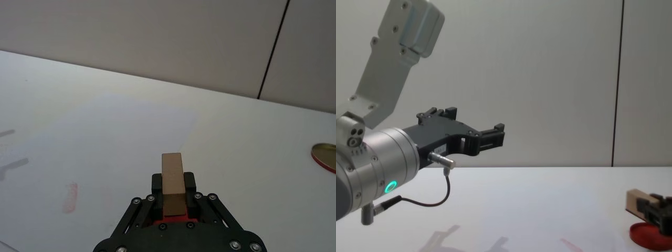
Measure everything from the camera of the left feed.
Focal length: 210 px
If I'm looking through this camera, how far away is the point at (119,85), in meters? 0.463m.
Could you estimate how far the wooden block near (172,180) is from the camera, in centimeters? 16.6cm.
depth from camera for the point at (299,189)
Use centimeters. 25.0cm.
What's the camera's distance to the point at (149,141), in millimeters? 310mm.
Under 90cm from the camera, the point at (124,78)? Yes.
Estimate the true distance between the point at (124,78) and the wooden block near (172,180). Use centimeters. 38.4cm.
